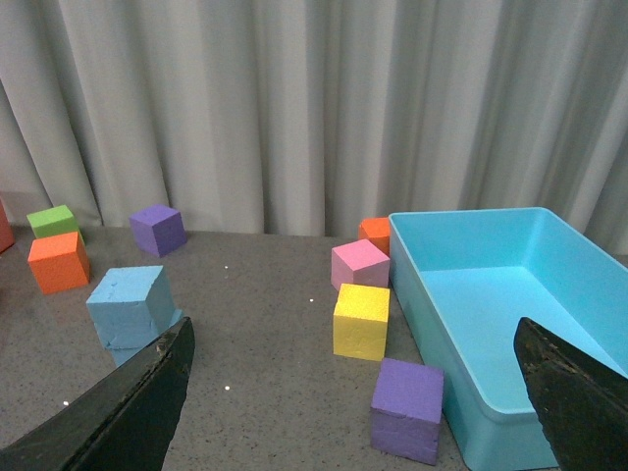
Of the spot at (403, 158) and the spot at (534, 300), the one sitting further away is the spot at (403, 158).
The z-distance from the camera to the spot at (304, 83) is 575 millimeters.
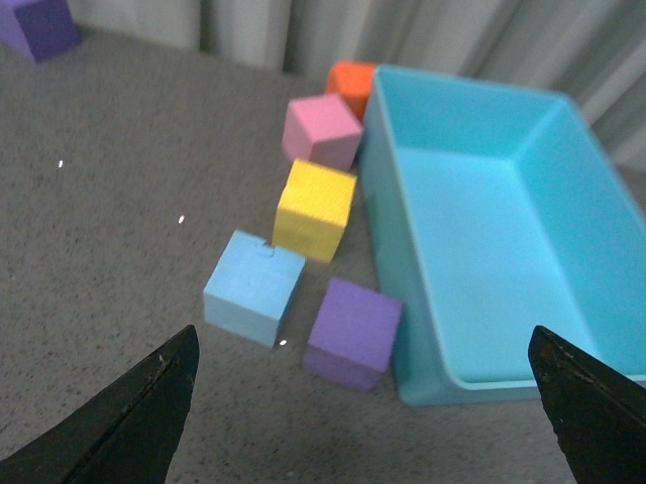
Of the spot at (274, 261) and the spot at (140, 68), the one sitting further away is the spot at (140, 68).
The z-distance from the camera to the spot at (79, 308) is 311 millimeters.
